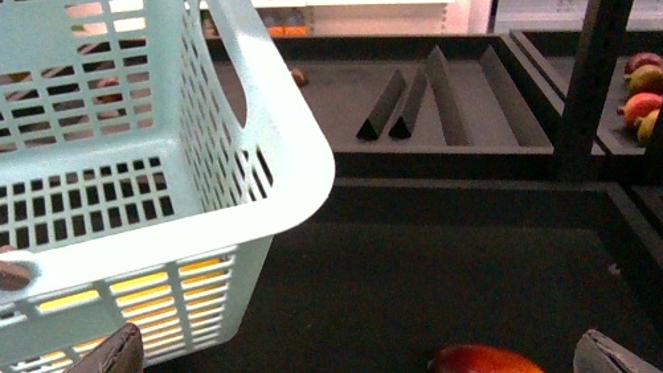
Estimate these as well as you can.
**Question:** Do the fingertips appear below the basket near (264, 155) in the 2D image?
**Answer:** yes

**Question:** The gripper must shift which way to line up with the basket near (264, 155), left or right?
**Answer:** left

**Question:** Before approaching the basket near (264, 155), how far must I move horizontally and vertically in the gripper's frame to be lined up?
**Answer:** left by 33 mm and down by 27 mm

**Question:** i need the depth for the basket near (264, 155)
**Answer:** 255 mm

